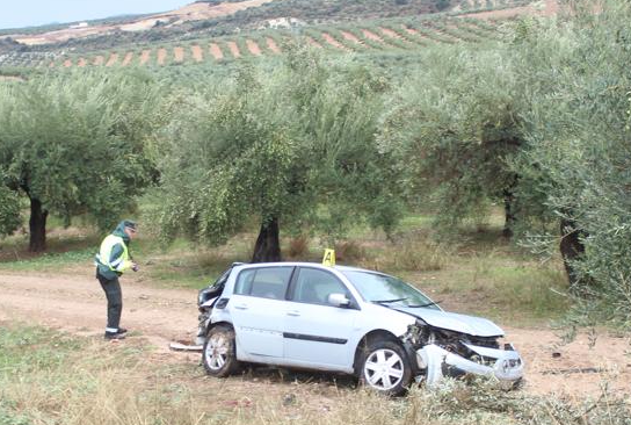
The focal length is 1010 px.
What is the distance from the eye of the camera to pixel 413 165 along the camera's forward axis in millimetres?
19497

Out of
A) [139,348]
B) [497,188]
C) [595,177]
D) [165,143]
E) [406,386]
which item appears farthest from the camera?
[165,143]

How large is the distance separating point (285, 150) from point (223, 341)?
8.85m

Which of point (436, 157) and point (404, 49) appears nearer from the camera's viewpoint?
point (436, 157)

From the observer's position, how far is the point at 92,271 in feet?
76.2

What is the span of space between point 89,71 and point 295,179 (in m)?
11.1

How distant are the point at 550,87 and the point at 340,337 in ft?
19.3

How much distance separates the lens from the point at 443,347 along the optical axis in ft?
34.7

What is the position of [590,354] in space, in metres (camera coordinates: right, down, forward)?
(3.57, 1.86, 13.43)

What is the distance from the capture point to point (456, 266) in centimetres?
2114

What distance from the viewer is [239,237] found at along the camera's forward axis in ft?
86.4

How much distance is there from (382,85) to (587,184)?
21424 mm

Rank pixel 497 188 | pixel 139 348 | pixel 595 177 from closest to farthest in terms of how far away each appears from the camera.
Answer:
pixel 595 177, pixel 139 348, pixel 497 188

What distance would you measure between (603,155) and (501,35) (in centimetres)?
1326

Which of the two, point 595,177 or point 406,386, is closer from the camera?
point 595,177

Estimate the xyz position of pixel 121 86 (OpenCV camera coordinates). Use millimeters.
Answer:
(-5725, -3697, 29741)

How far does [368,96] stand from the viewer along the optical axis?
23.2m

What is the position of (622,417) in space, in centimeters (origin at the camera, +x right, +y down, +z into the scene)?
(205, 138, 691)

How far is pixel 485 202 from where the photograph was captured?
2113 cm

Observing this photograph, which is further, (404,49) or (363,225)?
(404,49)

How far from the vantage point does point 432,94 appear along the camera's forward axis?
1936 centimetres

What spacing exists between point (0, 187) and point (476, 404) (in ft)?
64.2

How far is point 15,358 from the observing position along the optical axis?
1383cm
